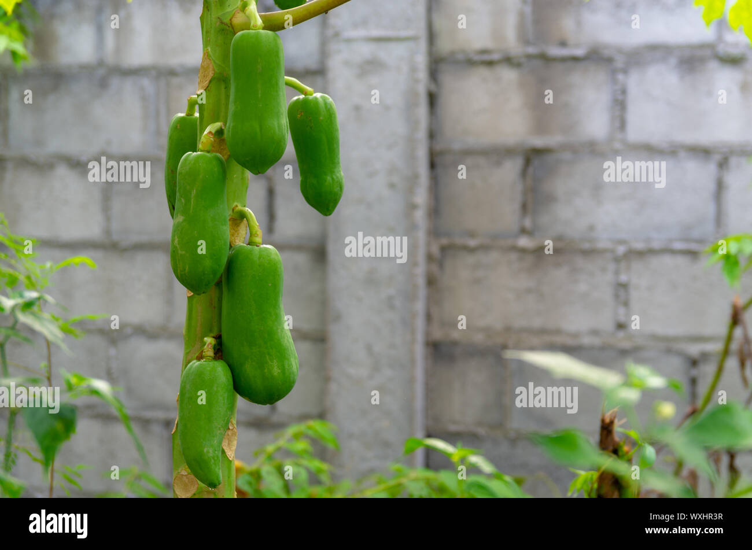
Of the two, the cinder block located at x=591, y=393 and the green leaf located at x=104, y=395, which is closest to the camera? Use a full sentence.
Comparing the cinder block located at x=591, y=393 and the green leaf located at x=104, y=395, the smaller distance from the camera belongs to the green leaf.
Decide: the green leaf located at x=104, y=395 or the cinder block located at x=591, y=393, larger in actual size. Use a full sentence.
For the green leaf located at x=104, y=395 versus the cinder block located at x=591, y=393, the larger object is the cinder block.
